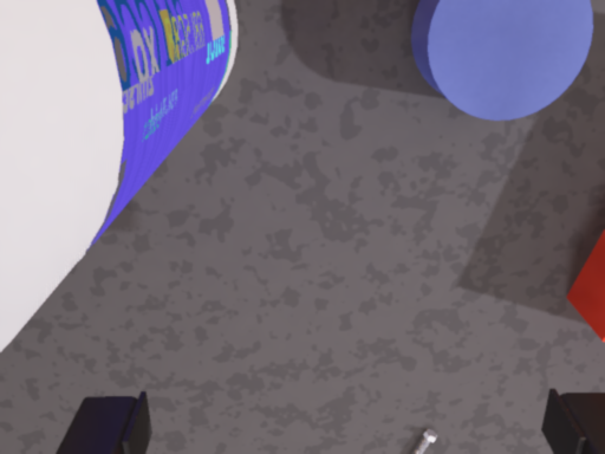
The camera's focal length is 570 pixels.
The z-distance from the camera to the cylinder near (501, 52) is 155 mm.
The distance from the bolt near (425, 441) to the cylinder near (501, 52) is 159 mm.
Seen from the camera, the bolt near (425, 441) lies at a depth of 237 mm.
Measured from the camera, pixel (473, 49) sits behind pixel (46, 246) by 102 mm.
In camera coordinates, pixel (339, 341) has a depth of 223 mm.
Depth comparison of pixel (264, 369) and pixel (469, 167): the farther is pixel (264, 369).
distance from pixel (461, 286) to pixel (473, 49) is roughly 92 mm
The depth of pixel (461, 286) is 213 mm.
